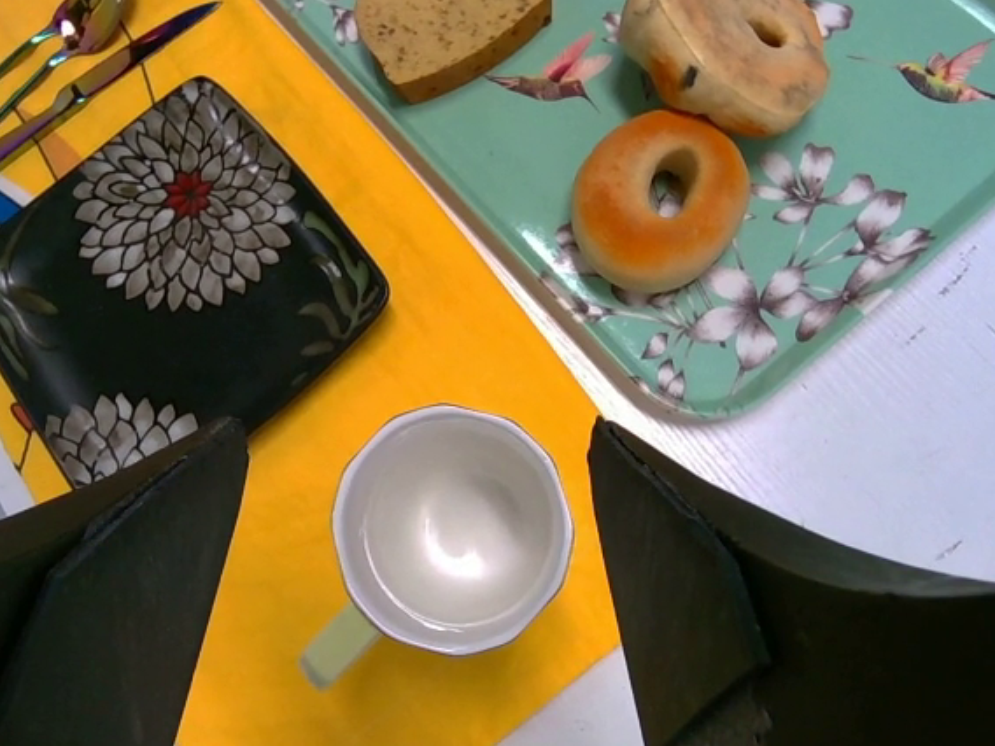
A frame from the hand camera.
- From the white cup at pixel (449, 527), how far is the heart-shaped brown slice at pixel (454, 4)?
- Around 11.4 inches.
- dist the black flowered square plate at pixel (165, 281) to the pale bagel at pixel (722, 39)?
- Around 12.5 inches.
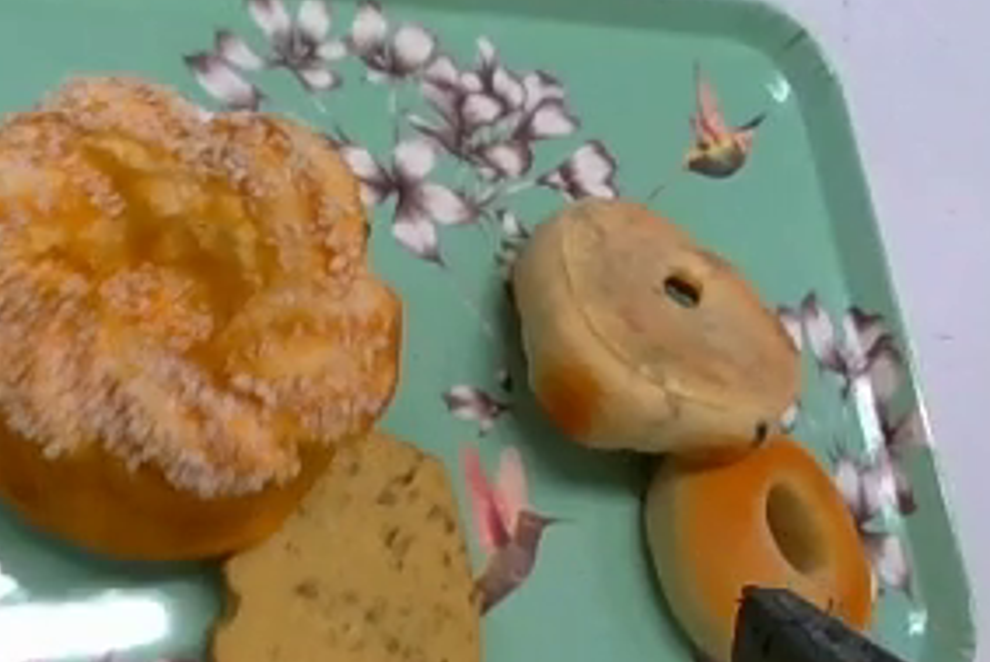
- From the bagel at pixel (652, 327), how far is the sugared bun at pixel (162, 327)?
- Around 7.0 inches.
